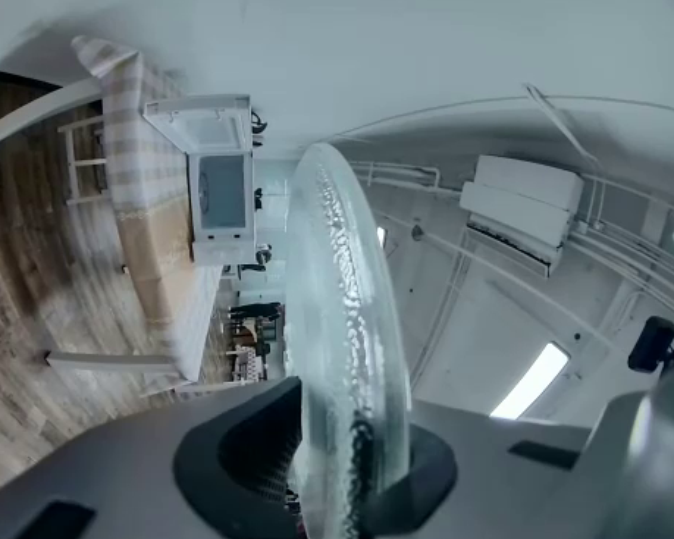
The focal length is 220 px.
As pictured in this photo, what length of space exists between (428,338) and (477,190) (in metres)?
2.314

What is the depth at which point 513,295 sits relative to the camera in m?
2.128

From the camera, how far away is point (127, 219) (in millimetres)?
385

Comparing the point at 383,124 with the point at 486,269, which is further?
the point at 486,269

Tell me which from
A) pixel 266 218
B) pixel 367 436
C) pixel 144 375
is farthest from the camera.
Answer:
pixel 266 218

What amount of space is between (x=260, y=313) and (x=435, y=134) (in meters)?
5.500

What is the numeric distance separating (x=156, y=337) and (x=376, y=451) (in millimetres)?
746

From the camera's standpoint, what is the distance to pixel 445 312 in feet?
9.493

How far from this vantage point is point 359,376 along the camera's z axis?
0.076 metres

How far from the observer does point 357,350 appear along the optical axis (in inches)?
3.10

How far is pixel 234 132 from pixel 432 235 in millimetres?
2565

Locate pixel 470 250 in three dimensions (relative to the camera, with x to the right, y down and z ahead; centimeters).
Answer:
(164.3, -23.8, 255.5)

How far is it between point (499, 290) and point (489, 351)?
0.766m

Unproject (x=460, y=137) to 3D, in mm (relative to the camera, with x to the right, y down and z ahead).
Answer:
(1276, -1335, 1958)

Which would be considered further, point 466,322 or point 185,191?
point 466,322

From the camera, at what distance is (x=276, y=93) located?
1.235 meters

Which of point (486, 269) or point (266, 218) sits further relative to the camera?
point (266, 218)

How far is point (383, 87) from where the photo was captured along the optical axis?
3.463ft

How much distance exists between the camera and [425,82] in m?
0.906

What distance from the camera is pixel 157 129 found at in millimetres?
407

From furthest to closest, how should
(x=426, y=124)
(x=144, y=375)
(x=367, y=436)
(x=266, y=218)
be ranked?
(x=266, y=218) → (x=426, y=124) → (x=144, y=375) → (x=367, y=436)

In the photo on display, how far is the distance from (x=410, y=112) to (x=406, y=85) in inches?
20.97

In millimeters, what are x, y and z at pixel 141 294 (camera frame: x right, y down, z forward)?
(-529, 66, 469)
